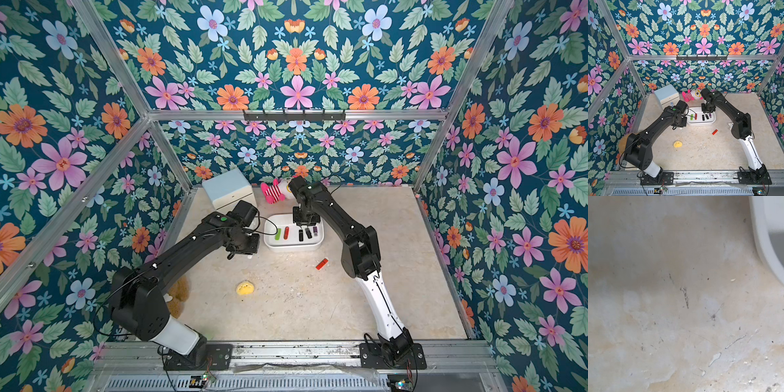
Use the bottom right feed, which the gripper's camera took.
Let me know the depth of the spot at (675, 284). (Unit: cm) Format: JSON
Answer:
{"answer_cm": 19.6}
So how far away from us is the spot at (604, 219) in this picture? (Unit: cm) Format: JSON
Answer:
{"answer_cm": 20.2}
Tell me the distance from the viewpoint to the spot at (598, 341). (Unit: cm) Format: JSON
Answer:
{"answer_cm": 20.7}
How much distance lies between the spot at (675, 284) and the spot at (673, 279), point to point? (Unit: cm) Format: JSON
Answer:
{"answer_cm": 0.4}
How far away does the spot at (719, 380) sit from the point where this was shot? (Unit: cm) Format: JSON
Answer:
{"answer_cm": 19.4}
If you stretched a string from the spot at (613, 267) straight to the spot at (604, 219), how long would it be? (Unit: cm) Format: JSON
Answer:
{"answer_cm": 3.3}
